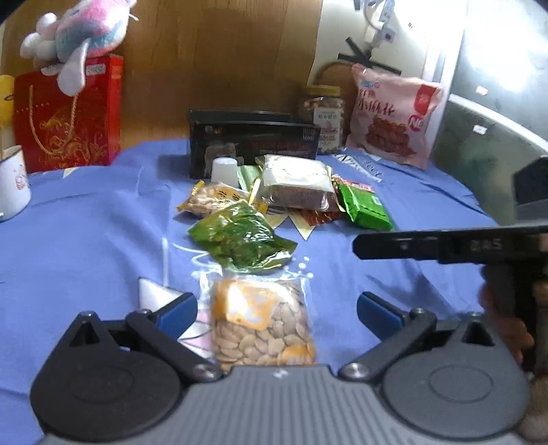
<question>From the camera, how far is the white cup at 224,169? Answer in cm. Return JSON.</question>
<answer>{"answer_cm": 30.2}</answer>
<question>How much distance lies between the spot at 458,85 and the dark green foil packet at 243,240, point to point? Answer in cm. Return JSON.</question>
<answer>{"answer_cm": 78.3}</answer>
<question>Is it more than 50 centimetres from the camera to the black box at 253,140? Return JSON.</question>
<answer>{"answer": false}</answer>
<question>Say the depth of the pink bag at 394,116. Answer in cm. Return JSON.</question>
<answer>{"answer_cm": 52.0}</answer>
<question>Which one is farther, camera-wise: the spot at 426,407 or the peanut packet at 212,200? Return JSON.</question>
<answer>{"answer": "peanut packet at 212,200"}</answer>
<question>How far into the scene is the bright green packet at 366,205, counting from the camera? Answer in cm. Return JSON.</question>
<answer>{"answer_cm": 30.9}</answer>
